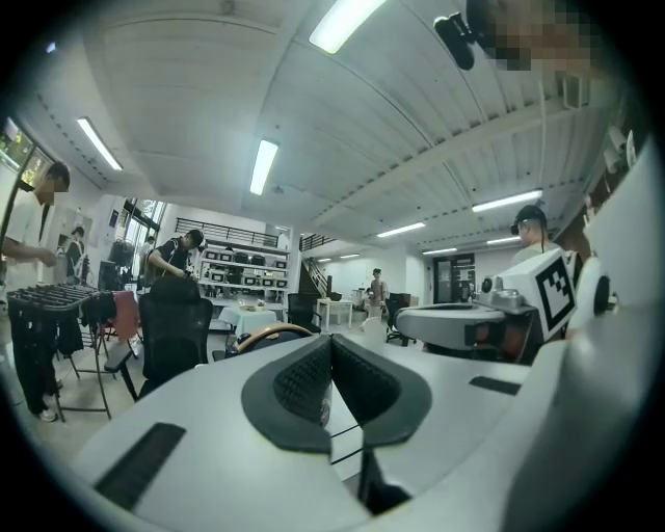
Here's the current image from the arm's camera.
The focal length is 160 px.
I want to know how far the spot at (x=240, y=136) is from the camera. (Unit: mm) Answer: That's 1475 millimetres.
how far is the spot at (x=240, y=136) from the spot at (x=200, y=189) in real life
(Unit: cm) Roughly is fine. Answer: 186 centimetres or so.
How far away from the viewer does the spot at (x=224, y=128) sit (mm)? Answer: About 1312 millimetres.
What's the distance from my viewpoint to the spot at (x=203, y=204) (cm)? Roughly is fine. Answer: Looks like 282 centimetres.
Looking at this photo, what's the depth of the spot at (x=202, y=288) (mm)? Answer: Around 3287 millimetres.
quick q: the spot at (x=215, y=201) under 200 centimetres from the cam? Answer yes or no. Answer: no
